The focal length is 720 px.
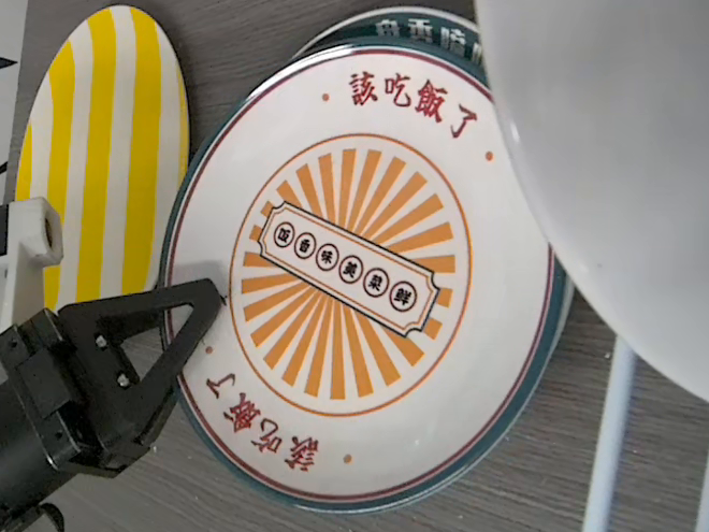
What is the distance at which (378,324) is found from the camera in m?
0.348

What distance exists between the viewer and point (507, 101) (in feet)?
0.446

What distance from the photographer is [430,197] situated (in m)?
0.338

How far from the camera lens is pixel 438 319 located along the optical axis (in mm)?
332

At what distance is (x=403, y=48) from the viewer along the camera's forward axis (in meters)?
0.339

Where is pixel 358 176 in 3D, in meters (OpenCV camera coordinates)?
(-0.001, -0.042, 0.358)

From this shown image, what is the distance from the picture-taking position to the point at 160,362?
346 millimetres

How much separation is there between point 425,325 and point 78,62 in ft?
1.317

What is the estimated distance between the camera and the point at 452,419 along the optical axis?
31.6 centimetres

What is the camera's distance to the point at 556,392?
1.040ft

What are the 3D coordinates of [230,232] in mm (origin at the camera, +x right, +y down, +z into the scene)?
(-70, -17, 387)

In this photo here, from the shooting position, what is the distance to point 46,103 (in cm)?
60.6

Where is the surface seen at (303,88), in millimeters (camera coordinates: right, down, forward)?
(-29, -87, 372)
